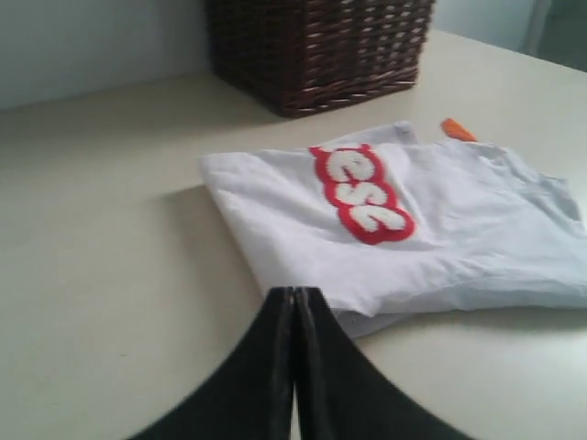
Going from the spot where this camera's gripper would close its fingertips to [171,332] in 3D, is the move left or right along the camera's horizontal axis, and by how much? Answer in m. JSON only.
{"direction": "left", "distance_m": 0.078}

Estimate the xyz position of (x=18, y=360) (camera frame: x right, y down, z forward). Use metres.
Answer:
(-0.161, 0.095, 0.268)

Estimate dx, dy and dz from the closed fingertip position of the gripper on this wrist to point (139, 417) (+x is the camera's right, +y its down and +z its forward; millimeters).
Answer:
(-82, 84, 122)

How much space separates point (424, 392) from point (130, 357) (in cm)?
17.1

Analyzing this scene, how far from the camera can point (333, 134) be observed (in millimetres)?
537

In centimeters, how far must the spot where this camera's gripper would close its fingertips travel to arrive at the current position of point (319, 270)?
15.7

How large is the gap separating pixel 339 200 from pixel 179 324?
15.2cm

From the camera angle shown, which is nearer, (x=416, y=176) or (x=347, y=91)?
(x=416, y=176)

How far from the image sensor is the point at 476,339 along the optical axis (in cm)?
28.7

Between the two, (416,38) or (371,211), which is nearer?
(371,211)

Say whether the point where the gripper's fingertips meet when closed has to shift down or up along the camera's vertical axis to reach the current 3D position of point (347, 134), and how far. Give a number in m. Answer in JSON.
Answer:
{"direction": "up", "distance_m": 0.110}

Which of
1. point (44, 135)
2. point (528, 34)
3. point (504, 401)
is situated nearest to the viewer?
point (504, 401)

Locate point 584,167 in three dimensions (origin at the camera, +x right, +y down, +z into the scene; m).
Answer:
(0.315, -0.035, 0.491)

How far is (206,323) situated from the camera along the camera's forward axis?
29.5cm

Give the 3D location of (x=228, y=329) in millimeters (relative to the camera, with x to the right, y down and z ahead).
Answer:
(-41, 84, 292)

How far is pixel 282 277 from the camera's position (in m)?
0.274

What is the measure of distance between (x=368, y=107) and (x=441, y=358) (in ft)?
1.301

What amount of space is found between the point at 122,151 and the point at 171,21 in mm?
256

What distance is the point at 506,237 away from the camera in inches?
13.77

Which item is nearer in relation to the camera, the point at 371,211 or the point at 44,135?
the point at 371,211

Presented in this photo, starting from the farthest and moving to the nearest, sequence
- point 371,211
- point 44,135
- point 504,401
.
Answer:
1. point 44,135
2. point 371,211
3. point 504,401

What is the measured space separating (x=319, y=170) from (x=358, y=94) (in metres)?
0.262

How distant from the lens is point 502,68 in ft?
2.467

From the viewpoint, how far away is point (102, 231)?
1.210ft

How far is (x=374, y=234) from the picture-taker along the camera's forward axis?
0.327m

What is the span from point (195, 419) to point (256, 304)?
0.252 meters

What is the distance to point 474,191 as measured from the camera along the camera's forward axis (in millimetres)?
400
